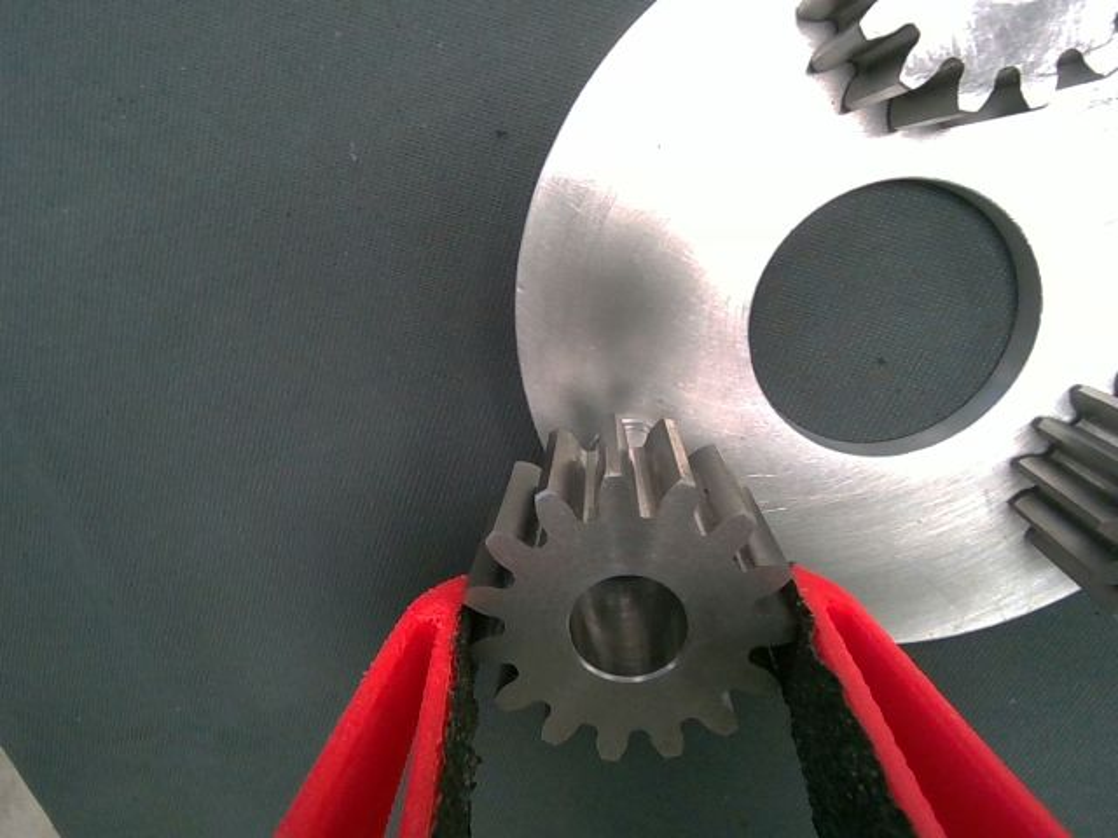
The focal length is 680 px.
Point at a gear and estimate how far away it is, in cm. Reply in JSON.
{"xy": [641, 559], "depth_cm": 8.1}
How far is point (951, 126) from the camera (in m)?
0.108
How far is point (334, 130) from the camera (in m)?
0.133
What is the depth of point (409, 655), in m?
0.079
